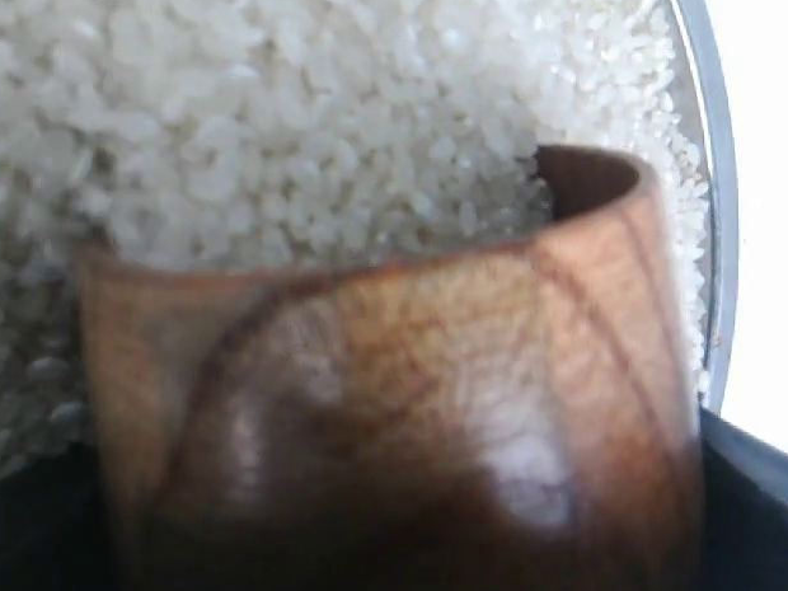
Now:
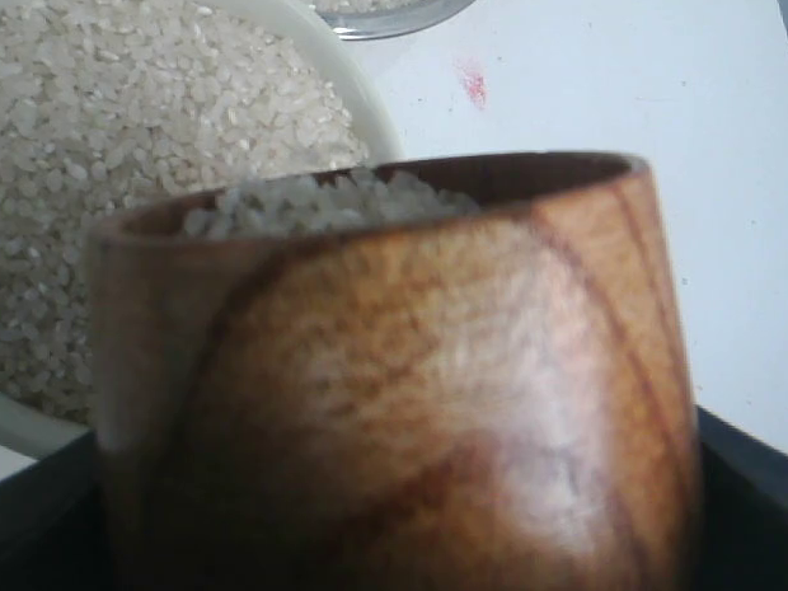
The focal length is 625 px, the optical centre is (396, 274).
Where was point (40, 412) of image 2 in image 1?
out of view
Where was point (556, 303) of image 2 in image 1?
moved
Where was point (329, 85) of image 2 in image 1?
out of view
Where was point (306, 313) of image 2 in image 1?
moved
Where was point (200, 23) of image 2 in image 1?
out of view
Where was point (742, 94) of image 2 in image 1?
out of view
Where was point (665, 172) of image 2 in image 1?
out of view
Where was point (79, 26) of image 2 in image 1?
out of view
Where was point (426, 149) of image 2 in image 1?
out of view
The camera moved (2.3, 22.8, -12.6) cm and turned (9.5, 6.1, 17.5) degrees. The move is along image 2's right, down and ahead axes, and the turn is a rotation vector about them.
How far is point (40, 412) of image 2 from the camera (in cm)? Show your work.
Match in image 1: out of view, so can't triangulate
Depth by eye: about 13.3 cm
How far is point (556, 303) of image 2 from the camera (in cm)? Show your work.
Match in image 1: it moved, so can't triangulate
Depth by eye: about 6.2 cm
